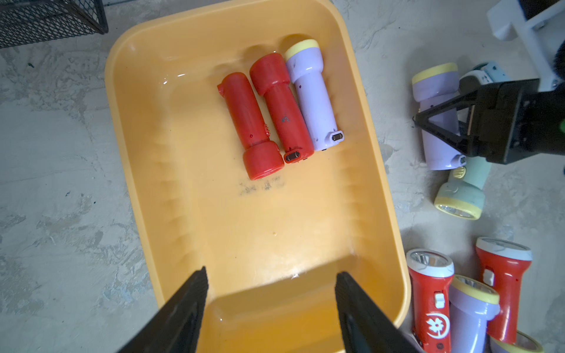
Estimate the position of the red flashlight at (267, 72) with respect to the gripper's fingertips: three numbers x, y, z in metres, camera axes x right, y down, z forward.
-0.007, -0.158, 0.133
